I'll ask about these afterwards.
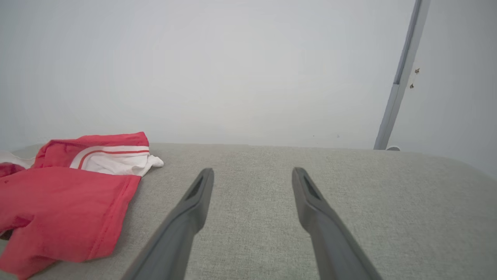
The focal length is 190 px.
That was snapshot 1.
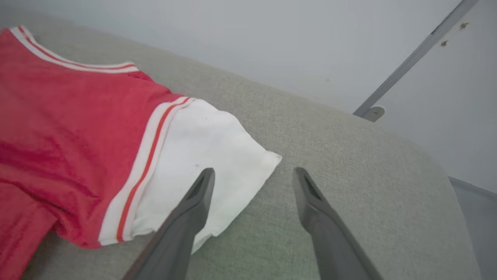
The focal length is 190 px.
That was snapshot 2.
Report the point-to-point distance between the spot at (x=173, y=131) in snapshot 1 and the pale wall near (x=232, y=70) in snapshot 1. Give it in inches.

10.2 in.

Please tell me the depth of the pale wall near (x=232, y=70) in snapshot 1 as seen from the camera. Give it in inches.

19.1 in.

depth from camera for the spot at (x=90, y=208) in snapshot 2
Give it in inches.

5.6 in.

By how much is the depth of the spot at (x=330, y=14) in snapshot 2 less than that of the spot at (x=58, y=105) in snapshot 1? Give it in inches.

10.7 in.

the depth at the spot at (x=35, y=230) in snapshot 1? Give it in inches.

6.4 in.

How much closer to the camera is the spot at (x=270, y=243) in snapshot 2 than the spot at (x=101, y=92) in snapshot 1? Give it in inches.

14.9 in.

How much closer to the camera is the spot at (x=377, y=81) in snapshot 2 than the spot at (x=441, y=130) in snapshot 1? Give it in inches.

5.6 in.

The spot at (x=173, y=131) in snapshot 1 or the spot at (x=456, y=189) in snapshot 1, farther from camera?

The spot at (x=173, y=131) in snapshot 1.

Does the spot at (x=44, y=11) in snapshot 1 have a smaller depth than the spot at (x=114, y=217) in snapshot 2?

No.

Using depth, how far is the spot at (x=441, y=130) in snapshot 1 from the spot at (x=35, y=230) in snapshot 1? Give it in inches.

33.7 in.

